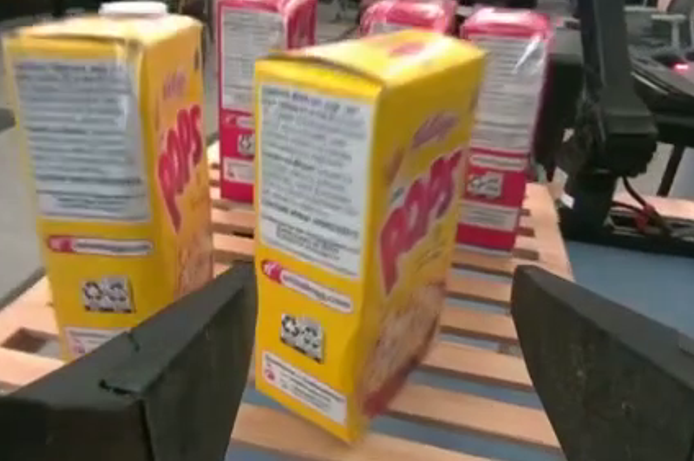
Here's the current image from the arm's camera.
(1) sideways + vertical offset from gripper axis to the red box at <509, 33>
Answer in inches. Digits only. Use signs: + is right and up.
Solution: [+2.7, +1.7]
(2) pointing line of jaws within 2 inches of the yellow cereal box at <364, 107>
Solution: Yes.
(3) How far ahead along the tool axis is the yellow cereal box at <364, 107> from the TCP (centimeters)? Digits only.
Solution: 3.4
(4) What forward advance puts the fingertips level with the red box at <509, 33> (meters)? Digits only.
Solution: 0.159
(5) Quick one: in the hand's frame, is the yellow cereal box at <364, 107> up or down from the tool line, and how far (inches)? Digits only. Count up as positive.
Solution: +1.2
